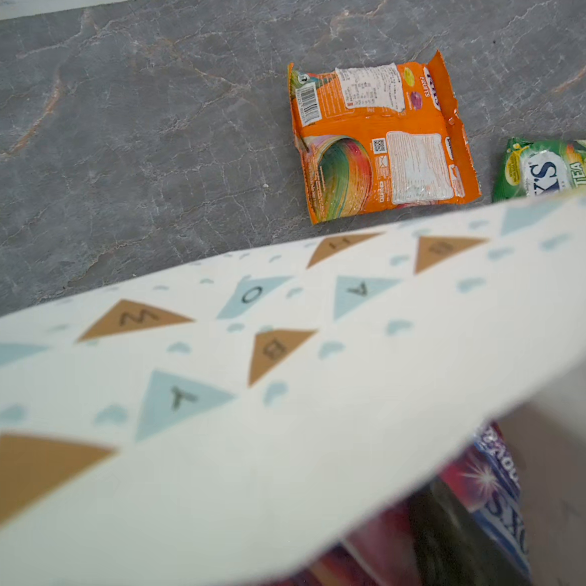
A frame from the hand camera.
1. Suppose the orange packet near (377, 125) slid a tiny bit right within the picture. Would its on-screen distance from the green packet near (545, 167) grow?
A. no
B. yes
A.
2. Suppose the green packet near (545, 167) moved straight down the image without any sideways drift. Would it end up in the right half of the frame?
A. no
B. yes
B.
